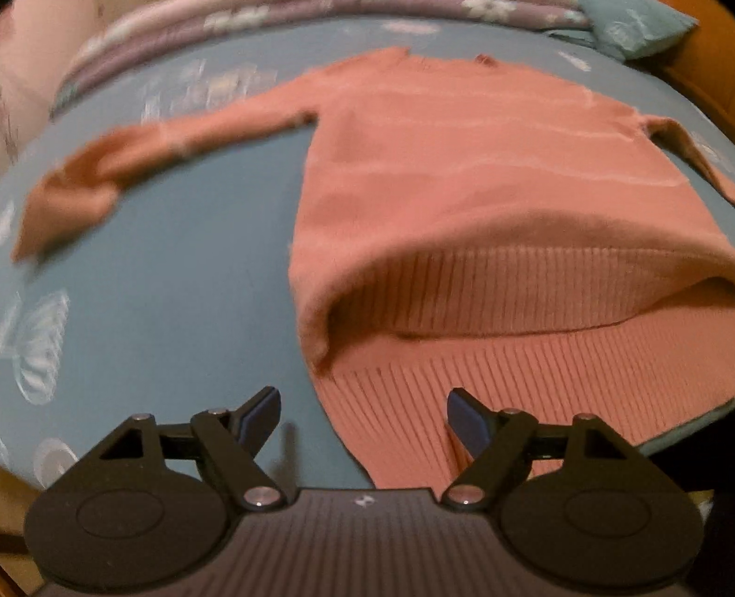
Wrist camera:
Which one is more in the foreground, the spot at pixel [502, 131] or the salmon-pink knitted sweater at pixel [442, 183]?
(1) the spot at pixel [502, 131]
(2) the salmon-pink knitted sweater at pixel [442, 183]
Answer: 2
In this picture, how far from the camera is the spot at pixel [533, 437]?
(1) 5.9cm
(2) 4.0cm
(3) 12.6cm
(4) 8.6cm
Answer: 4
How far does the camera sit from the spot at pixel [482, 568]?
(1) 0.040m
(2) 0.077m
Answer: 1
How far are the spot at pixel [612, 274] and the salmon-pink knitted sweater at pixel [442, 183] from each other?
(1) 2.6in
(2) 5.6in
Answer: 2
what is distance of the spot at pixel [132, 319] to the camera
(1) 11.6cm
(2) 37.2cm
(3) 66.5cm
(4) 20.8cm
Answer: 4
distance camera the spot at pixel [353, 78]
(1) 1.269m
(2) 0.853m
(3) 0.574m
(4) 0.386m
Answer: 4
